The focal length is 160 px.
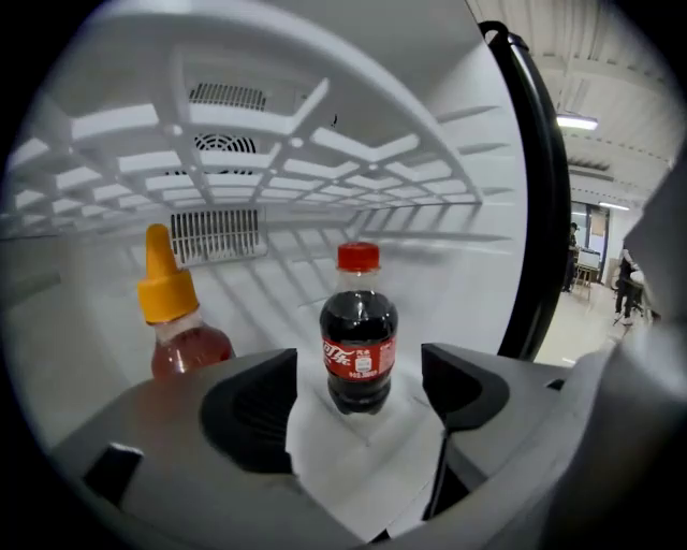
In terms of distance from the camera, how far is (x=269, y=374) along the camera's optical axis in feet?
0.22

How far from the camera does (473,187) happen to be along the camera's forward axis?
0.09m

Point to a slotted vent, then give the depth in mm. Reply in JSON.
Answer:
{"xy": [216, 234], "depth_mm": 129}

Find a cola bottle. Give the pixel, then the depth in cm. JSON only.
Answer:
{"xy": [359, 322], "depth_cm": 10.1}

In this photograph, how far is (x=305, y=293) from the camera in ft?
0.67

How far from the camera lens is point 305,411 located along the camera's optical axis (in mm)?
130

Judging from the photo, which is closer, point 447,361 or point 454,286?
point 447,361

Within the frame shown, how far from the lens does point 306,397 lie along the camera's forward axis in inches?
5.76

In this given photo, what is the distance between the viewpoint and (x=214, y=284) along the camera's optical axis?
0.13 metres

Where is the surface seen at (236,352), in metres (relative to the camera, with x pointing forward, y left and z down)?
(0.154, 0.139, 0.099)

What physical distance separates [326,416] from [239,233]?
20.5cm

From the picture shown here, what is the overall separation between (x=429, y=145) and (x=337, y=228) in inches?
7.07

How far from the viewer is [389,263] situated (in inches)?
7.58

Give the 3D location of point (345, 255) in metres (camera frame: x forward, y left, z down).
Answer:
(0.102, 0.006, -0.009)

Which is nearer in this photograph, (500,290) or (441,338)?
(500,290)

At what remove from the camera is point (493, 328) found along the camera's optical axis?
119mm

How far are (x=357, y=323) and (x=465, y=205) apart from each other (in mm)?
135

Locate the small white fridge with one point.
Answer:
(86, 322)

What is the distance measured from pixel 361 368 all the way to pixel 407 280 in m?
0.11

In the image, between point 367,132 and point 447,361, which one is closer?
point 447,361
